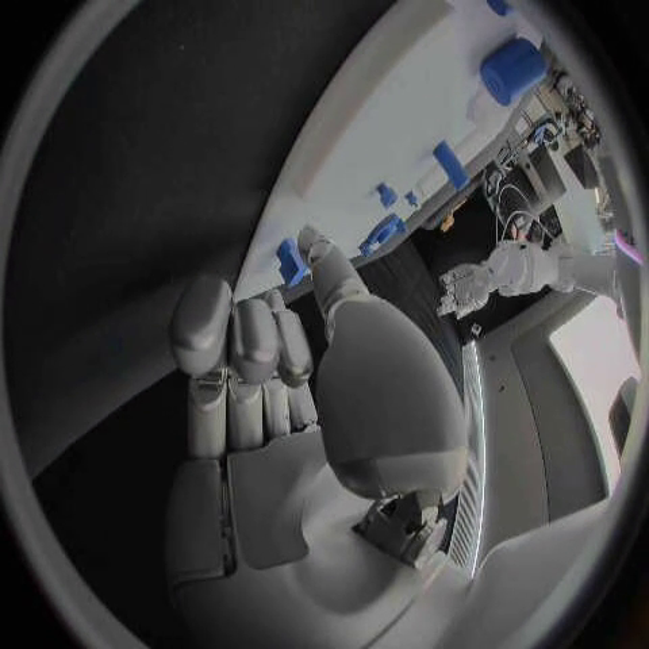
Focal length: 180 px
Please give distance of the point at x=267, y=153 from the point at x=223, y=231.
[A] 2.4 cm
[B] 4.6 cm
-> B
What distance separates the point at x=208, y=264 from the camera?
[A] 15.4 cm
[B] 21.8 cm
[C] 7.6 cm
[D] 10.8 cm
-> D
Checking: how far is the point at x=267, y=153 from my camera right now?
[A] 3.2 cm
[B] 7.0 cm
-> B
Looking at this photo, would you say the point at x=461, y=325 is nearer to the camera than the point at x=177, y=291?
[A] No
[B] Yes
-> A
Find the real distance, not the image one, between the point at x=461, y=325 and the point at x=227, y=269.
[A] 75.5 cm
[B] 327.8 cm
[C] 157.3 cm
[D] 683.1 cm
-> B
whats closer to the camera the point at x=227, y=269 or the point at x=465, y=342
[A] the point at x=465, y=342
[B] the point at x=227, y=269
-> B
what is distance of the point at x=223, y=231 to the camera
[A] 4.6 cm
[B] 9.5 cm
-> B
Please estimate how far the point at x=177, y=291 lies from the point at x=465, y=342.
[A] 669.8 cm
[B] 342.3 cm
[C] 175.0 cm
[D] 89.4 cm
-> B
